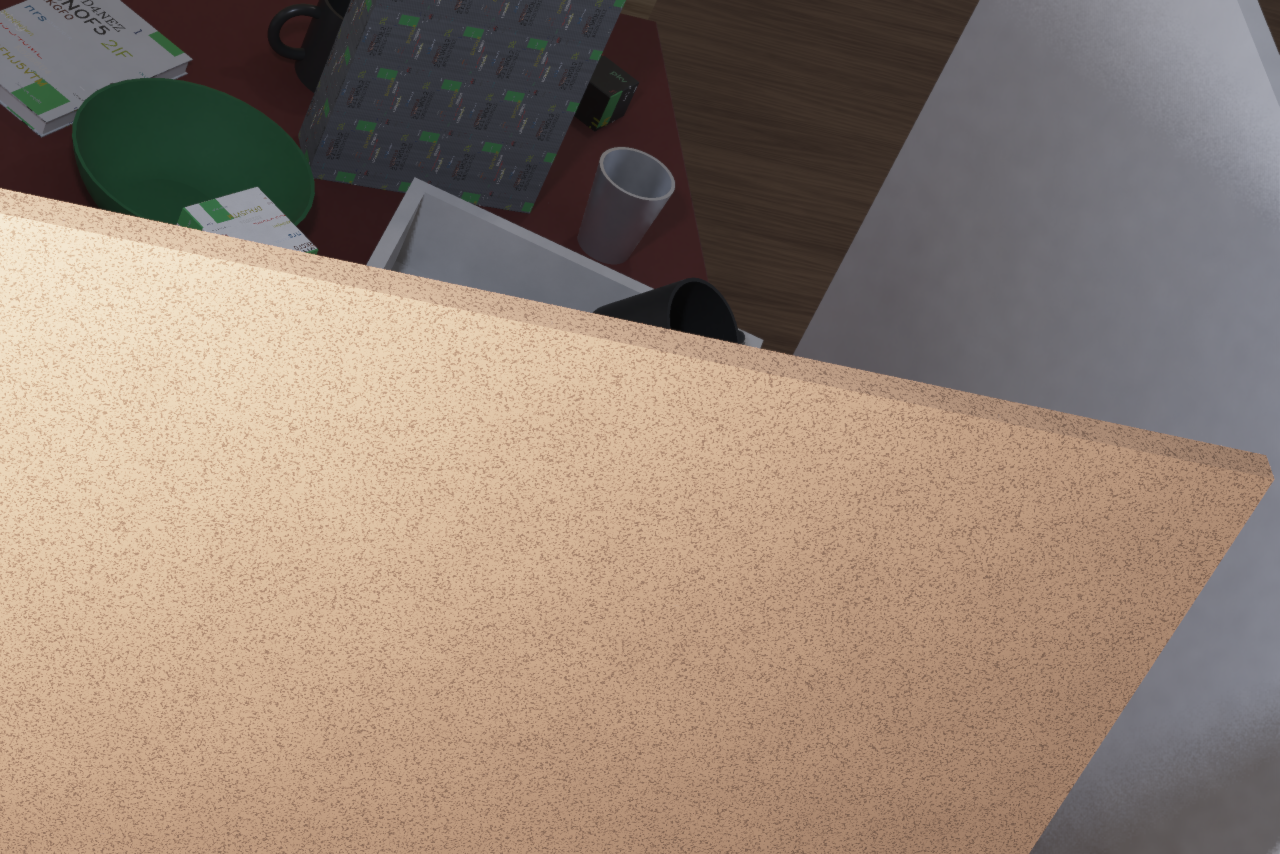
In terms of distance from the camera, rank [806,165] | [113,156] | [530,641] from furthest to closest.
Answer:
[806,165] > [113,156] > [530,641]

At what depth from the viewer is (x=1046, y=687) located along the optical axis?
86.06 inches

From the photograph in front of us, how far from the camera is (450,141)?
2.92 meters

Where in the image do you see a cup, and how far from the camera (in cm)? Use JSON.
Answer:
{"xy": [623, 203], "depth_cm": 293.3}

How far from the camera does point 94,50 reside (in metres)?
2.91

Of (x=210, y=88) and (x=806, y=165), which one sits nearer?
(x=210, y=88)

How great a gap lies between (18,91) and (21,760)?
85.6cm

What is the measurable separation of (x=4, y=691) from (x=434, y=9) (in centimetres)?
90.4

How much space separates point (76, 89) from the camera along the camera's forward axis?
9.408ft

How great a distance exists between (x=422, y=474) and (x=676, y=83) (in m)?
2.77

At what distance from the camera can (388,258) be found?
2757 mm

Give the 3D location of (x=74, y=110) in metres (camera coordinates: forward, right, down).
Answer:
(2.848, -0.441, -0.247)

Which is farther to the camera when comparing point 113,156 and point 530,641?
point 113,156

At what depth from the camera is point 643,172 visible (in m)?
2.98

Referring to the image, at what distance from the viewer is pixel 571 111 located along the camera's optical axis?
9.596 ft

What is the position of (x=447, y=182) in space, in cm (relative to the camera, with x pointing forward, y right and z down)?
(295.2, -15.6, -19.8)

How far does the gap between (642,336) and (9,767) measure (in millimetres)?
471

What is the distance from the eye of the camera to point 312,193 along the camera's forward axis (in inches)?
110.51
